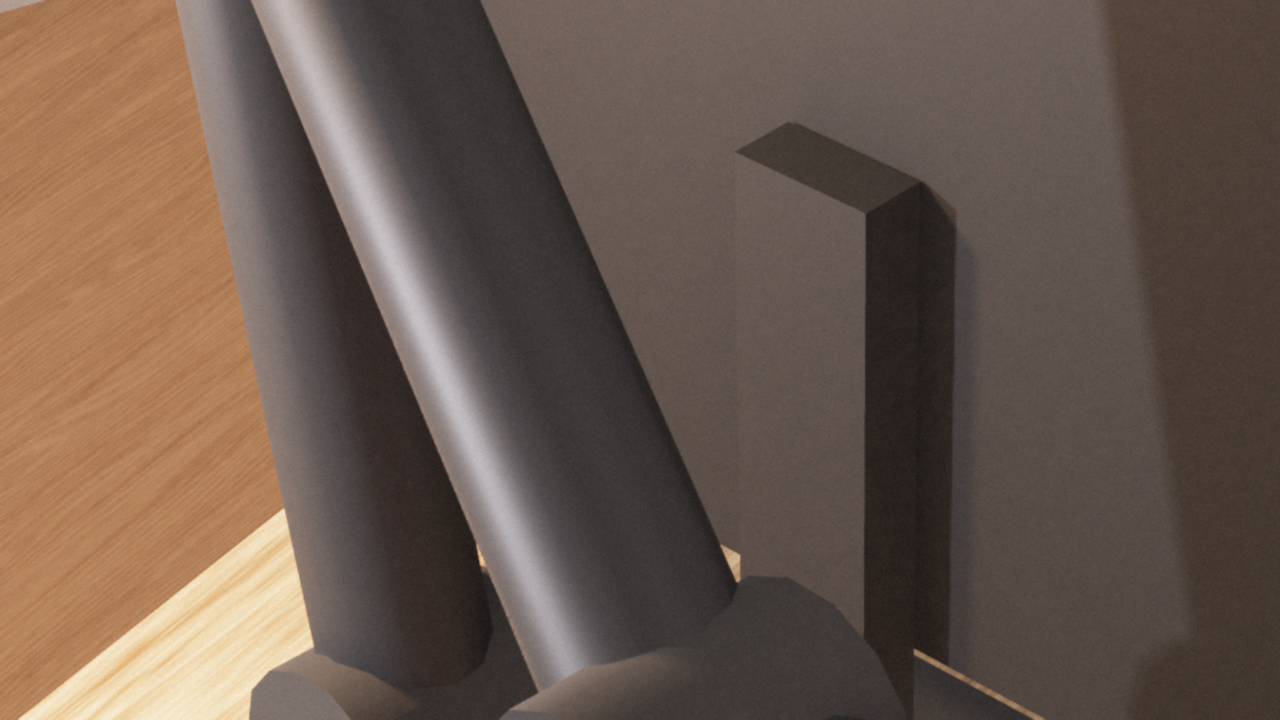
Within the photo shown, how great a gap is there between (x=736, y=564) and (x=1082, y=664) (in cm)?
28.9

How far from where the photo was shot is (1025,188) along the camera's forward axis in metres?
1.44

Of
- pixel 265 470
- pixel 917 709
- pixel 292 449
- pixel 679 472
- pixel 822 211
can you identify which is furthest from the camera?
pixel 265 470

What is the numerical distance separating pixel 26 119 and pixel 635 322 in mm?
2201

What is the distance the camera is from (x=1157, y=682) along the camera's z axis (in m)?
1.49

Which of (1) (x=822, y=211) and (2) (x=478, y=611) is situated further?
(1) (x=822, y=211)

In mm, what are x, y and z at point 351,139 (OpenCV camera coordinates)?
(-69, -53, 1148)

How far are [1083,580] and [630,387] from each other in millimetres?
411

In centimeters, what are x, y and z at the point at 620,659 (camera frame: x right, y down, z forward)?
(-0.4, 6.8, 107.9)

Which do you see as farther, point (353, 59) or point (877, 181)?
point (877, 181)

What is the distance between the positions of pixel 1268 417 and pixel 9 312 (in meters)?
2.20

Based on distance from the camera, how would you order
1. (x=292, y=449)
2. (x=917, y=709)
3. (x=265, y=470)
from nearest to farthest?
(x=292, y=449) < (x=917, y=709) < (x=265, y=470)

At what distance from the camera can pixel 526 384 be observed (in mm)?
1109

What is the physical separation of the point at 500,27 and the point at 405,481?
305 millimetres

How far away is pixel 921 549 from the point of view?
60.97 inches

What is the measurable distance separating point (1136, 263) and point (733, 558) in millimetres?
398

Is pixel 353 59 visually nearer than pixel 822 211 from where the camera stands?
Yes

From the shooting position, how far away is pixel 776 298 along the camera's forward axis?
1505 mm

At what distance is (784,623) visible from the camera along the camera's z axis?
1084mm

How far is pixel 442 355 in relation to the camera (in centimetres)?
112.1

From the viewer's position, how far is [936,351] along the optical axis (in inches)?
59.14

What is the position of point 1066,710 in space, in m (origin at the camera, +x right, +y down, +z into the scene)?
(0.137, 0.113, 1.530)

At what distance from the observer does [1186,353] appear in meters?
1.42
